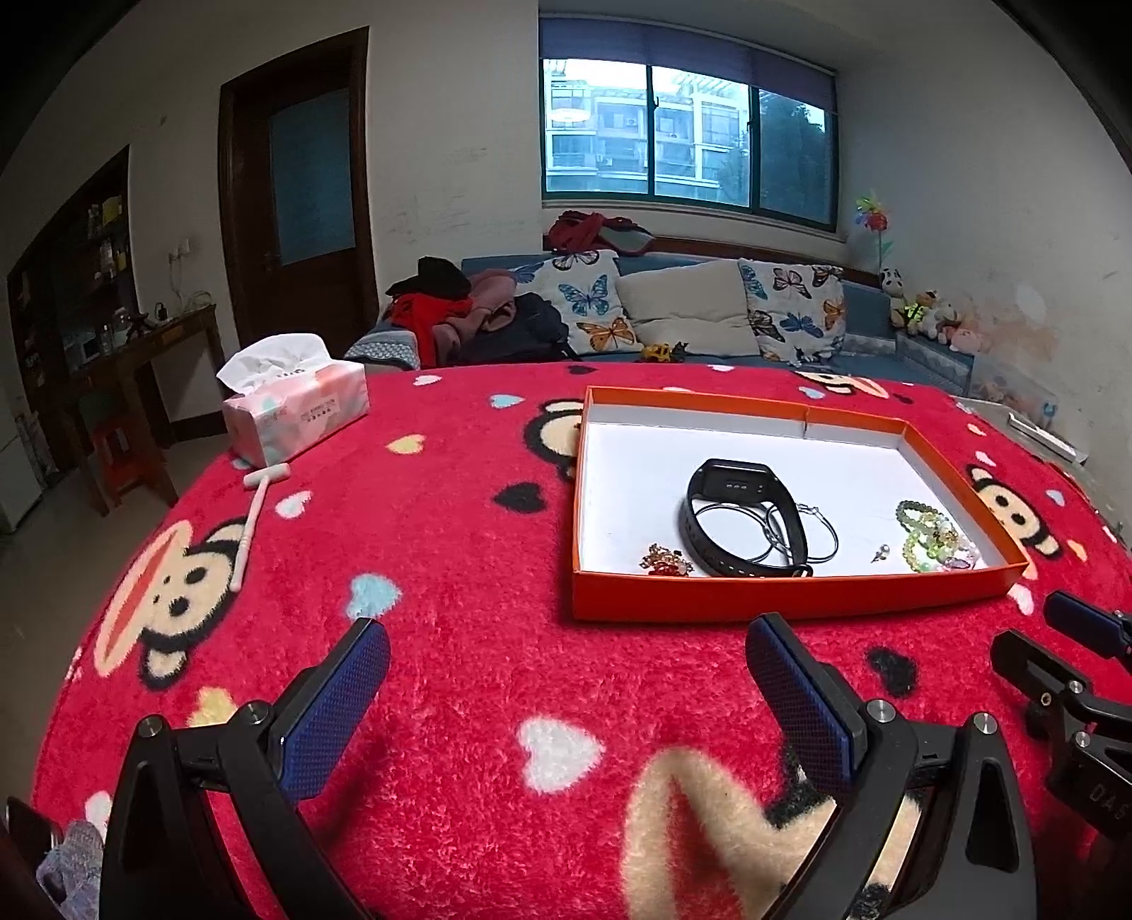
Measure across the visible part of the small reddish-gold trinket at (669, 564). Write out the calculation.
Real size ≈ 2.4 cm
Edge pixels: (643, 556), (689, 570)
Apparent size = √((689 − 643)² + (570 − 556)²) = 48 px
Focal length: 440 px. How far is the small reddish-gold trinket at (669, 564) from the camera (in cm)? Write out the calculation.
Distance from the camera = focal length × real size / apparent size = 440 × 2.4 / 48 = 22.0 cm
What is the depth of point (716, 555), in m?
0.200
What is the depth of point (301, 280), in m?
1.793
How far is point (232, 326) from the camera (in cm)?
168.3
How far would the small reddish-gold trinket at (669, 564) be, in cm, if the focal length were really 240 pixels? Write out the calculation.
Distance from the camera = focal length × real size / apparent size = 240 × 2.4 / 48 = 12.0 cm
